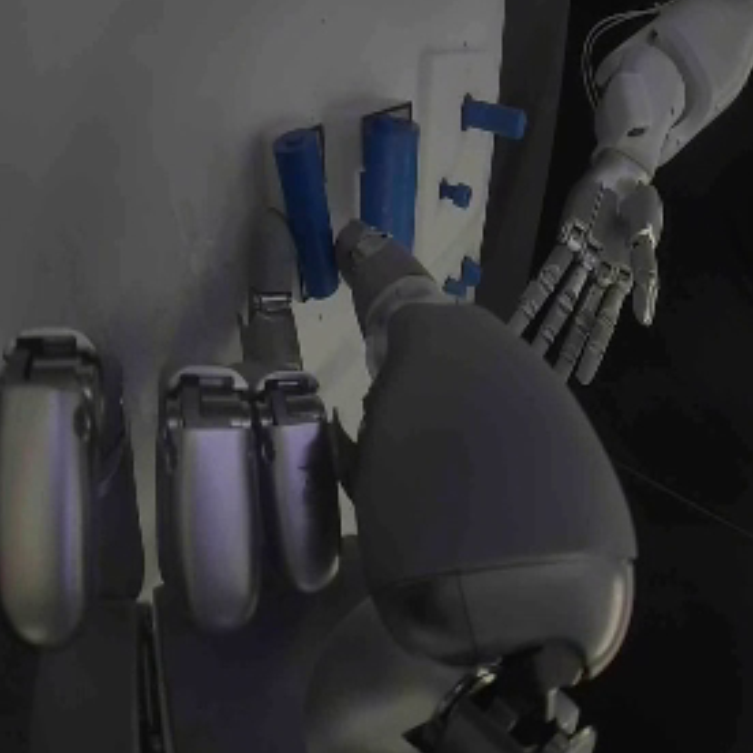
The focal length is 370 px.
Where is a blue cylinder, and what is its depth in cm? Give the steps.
Position in the image: (388, 192)
Endpoints: (361, 180), (415, 183)
Span in pixels = sqrt((415 - 361)^2 + (183 - 180)^2) = 54 px
Actual span ≈ 2.4 cm
Distance from the camera = focal length * actual span / span in pixels = 370 * 2.4 / 54 = 16.4 cm
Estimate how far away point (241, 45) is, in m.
0.110
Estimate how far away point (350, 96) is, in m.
0.158
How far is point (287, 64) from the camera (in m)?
0.127
